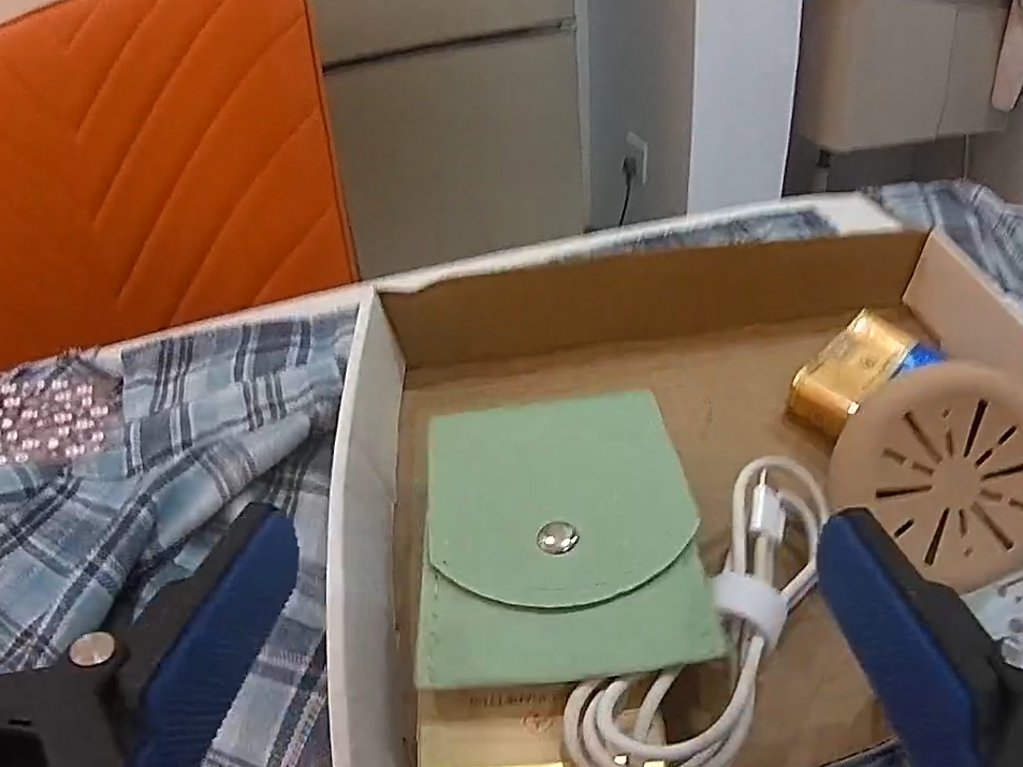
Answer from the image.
Prompt: Edge to edge, how wide is the green pouch, in metres? Tell me briefly.
Response: Measured across, the green pouch comes to 0.07 m.

Prompt: Which is nearer to the camera, would you say: the green pouch or the cardboard box? Use a full sentence.
Response: In the depth comparison of the green pouch and the cardboard box, the closer one is the green pouch.

